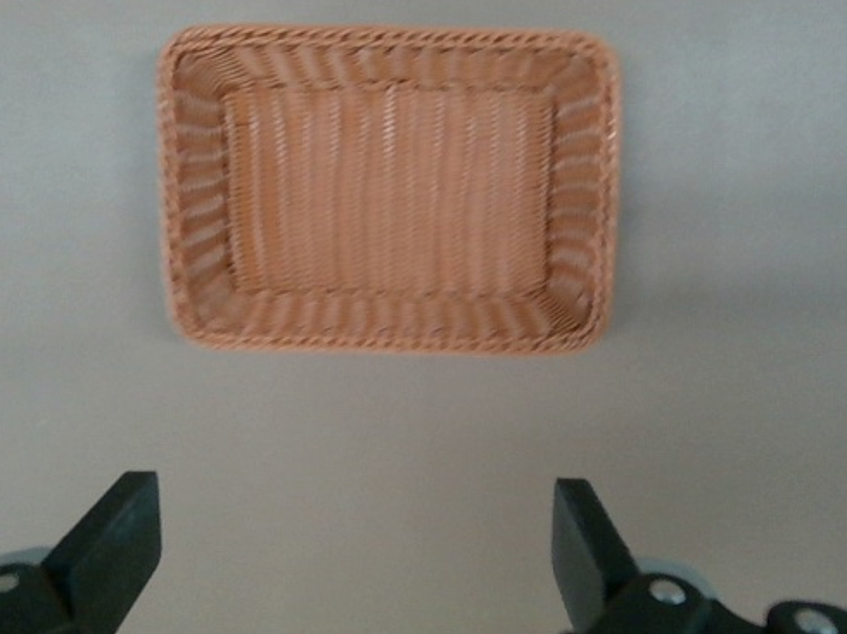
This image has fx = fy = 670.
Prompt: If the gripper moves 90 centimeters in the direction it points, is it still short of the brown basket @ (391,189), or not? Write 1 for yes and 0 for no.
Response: 0

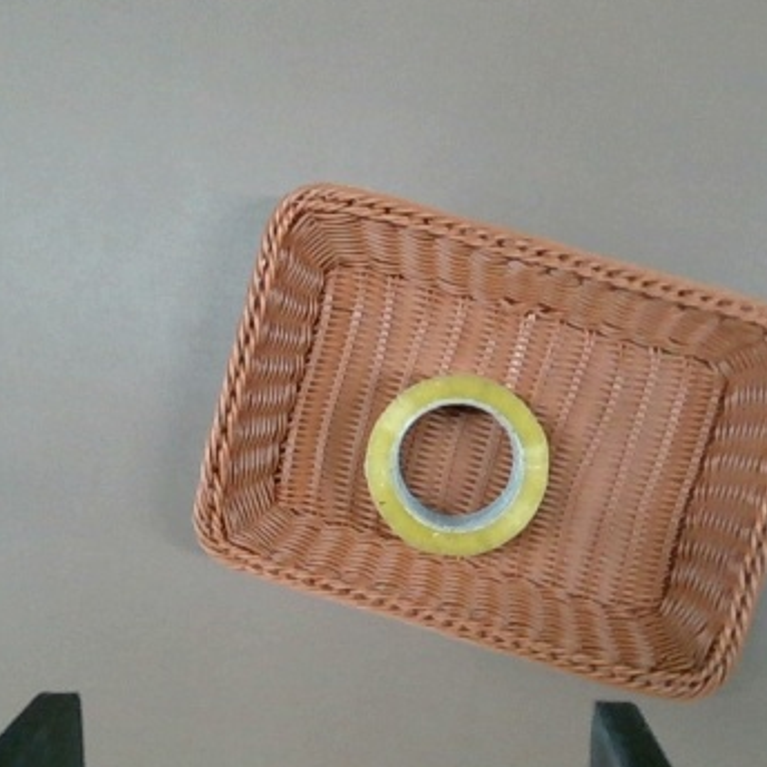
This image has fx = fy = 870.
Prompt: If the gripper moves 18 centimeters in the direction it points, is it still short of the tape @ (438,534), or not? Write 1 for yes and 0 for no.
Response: 1

